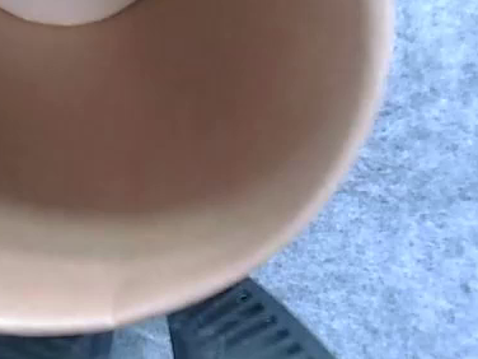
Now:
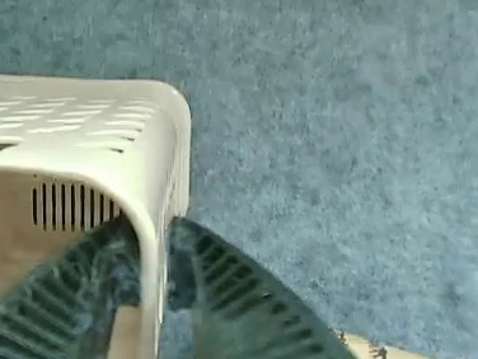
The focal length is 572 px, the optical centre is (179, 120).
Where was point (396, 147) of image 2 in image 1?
out of view
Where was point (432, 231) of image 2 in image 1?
out of view
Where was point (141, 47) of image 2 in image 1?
out of view
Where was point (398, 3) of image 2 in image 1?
out of view
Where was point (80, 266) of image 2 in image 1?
on the gripper
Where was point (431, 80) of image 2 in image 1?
out of view
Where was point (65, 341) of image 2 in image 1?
on the gripper
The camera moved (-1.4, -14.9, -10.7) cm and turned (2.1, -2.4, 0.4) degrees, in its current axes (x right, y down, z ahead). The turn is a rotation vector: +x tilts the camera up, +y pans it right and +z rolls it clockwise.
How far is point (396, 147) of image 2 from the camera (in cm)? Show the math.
Match in image 1: out of view, so can't triangulate
Estimated depth ≈ 27.0 cm
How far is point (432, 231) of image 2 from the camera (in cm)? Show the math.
Match in image 1: out of view, so can't triangulate
Estimated depth ≈ 26.1 cm
